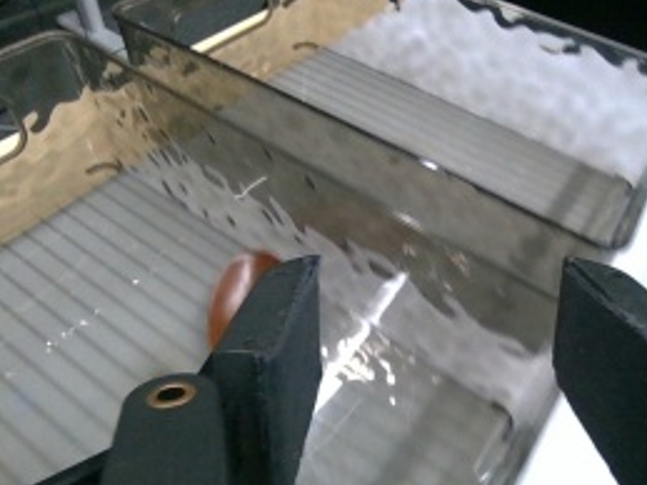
**Question:** Camera distance of pixel (595, 391)? Give it in inches.
**Answer:** 3.1 in

**Question:** Please report the distance between the lens and pixel (348, 263). Give it in inches.
**Answer:** 9.2 in

**Question:** Determine whether pixel (236, 271) is located at a distance greater than 23 in from the camera. Write 1 for yes and 0 for no.
**Answer:** 0

**Question:** Which one's further back, pixel (23, 276) or pixel (278, 168)?
**Answer:** pixel (23, 276)

